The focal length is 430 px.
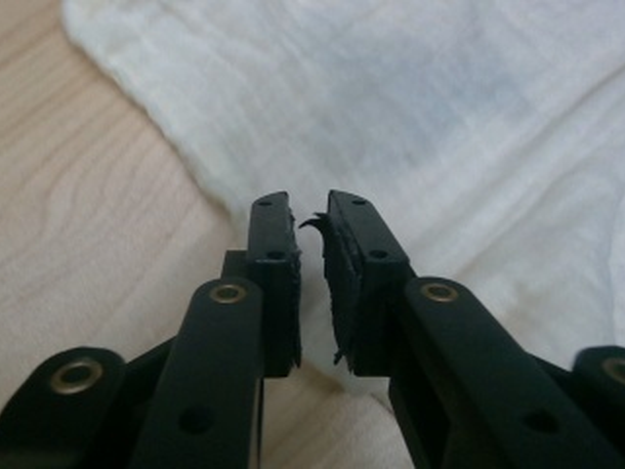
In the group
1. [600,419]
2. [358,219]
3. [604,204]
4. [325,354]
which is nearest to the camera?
[600,419]

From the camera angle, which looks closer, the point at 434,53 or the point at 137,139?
the point at 137,139

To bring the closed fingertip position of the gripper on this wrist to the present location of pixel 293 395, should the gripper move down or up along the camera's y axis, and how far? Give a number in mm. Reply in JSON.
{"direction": "down", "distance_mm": 40}

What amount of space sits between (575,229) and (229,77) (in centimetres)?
11.7

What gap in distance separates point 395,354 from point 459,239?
0.059 metres

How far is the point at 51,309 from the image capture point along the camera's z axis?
0.110 metres

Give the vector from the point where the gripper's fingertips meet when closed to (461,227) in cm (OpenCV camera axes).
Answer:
(4.3, -0.4, 1.8)

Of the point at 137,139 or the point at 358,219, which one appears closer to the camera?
the point at 358,219

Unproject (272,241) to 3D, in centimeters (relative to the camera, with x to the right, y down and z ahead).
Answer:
(-0.8, 0.1, 8.5)

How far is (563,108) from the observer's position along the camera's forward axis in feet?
0.477

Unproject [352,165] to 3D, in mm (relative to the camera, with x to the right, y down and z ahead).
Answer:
(12, -21, 132)

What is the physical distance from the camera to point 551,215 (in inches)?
5.27

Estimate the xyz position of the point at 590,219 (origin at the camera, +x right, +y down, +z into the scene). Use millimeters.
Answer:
(84, -4, 135)

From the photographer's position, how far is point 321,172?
0.130 m

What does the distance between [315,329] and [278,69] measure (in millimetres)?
84

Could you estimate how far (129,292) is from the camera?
0.114m

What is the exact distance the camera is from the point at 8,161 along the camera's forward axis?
12.0 centimetres

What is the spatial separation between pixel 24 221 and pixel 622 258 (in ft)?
0.575

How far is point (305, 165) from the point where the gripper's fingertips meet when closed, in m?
0.029

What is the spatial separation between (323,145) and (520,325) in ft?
0.252

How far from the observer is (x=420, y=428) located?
7.0 cm

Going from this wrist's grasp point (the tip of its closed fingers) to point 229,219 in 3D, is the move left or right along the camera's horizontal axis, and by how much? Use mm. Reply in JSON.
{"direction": "left", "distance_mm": 25}

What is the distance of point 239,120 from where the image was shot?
13.2cm

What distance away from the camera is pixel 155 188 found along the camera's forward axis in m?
0.123

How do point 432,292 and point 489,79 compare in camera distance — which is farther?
point 489,79

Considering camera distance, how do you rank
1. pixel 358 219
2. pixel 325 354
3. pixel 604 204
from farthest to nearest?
pixel 604 204 > pixel 325 354 > pixel 358 219
